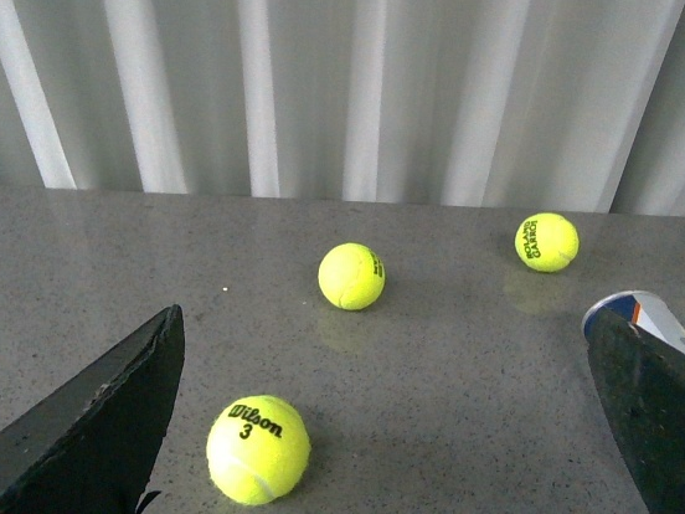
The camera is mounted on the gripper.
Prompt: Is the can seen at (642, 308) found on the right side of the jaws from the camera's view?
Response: yes

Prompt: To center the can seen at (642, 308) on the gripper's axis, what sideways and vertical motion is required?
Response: Shift 234 mm right and 184 mm down.

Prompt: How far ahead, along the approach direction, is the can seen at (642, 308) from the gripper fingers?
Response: It's 226 mm.

